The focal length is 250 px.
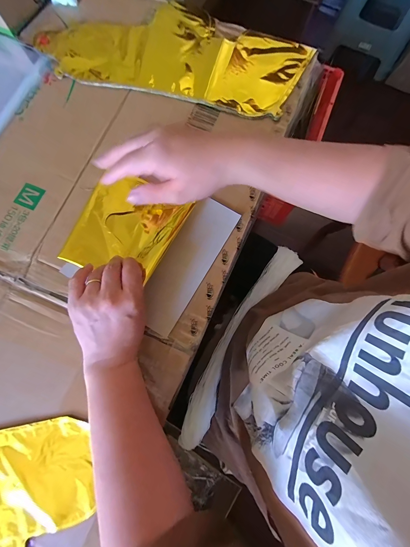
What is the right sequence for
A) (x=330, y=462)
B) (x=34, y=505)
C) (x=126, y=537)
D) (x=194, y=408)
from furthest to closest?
(x=194, y=408) → (x=34, y=505) → (x=126, y=537) → (x=330, y=462)

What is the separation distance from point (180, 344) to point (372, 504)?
0.720ft

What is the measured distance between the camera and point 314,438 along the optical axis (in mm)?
183

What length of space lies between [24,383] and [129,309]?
0.555 feet

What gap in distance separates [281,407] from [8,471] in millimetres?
311

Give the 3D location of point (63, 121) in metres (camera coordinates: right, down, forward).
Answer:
(-0.212, -0.227, 0.368)

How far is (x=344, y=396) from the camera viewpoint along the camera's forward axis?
0.651 feet

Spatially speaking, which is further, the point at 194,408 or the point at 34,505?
the point at 194,408

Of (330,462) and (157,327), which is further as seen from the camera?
(157,327)

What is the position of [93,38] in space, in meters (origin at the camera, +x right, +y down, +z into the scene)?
(-0.176, -0.372, 0.389)

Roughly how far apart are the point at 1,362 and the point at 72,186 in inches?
9.56

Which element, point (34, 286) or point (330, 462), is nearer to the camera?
point (330, 462)

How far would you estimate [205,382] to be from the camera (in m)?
0.457

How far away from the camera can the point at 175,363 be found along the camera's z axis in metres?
0.310

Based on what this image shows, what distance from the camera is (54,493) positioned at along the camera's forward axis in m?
0.276

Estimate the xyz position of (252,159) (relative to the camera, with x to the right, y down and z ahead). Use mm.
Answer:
(48, -114, 246)

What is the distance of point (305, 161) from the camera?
0.260 metres

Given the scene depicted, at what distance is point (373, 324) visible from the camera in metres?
0.208

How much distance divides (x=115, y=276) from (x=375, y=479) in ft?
0.859

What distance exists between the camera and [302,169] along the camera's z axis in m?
0.259

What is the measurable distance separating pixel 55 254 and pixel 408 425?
1.287 feet

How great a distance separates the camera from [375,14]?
3.940 feet

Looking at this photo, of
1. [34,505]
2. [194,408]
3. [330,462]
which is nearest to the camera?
[330,462]
